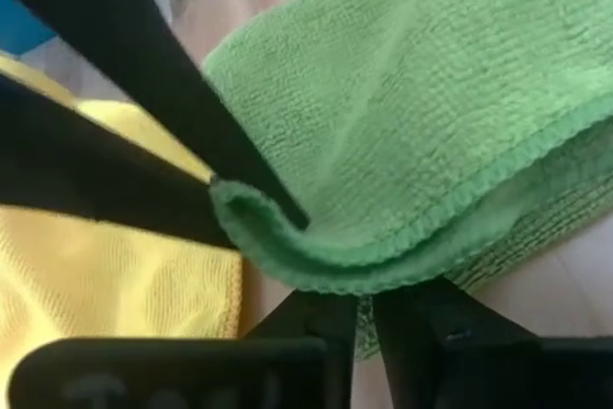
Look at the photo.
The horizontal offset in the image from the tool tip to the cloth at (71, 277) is 119 millimeters left.
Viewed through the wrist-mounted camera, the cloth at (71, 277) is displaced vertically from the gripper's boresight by 45 millimeters down.
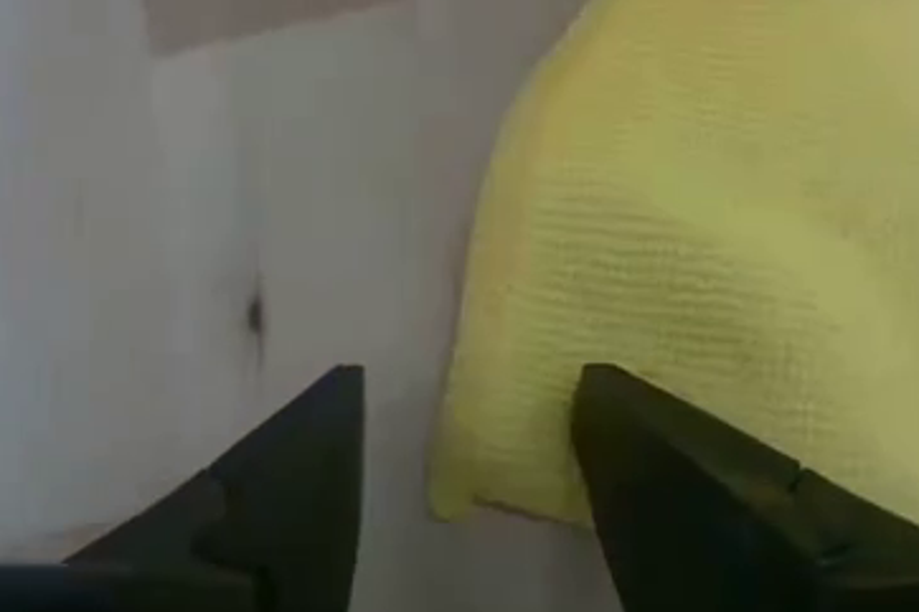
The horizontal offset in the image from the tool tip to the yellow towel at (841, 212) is 45 millimeters right.
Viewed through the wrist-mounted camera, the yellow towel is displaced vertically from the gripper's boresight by 25 millimeters up.
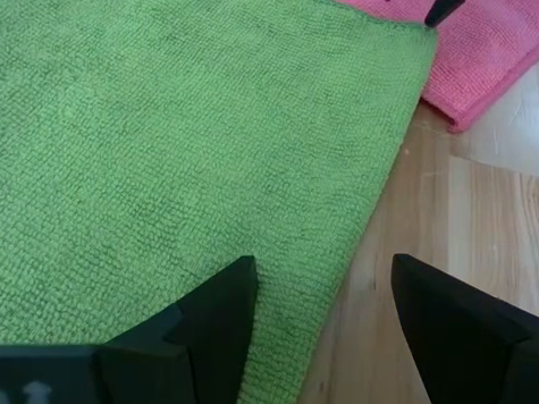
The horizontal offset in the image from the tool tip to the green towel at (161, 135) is 53 millimeters left.
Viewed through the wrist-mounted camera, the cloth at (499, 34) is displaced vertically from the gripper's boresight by 74 millimeters up.
